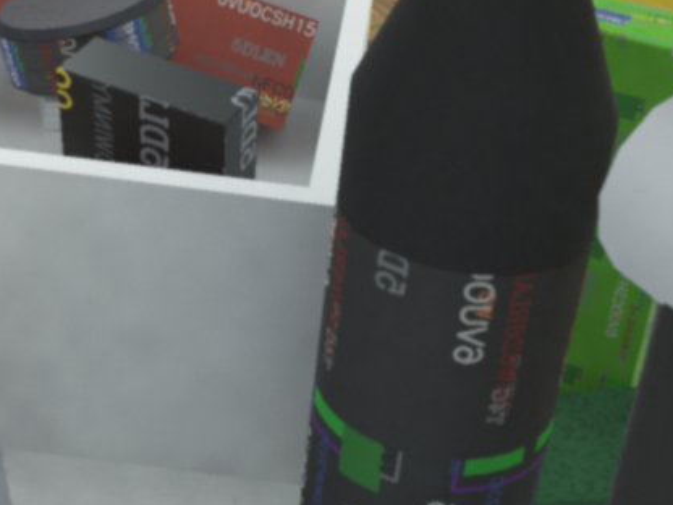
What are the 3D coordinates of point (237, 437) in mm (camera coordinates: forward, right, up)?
(494, -37, -69)

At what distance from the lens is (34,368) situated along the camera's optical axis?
48.5 centimetres

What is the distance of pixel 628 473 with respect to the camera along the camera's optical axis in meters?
0.33

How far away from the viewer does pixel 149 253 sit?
45.8cm

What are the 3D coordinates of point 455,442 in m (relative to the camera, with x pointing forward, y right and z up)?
(0.379, 0.034, -0.055)

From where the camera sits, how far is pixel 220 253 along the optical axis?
1.498 ft

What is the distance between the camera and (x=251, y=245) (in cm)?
45.4

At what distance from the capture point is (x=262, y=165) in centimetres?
73.4

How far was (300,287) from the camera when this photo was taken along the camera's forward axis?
461 mm

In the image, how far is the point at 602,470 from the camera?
46.8cm

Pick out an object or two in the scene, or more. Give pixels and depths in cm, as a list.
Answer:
- box [156, 114]: 56.6 cm
- can [80, 18]: 60.6 cm
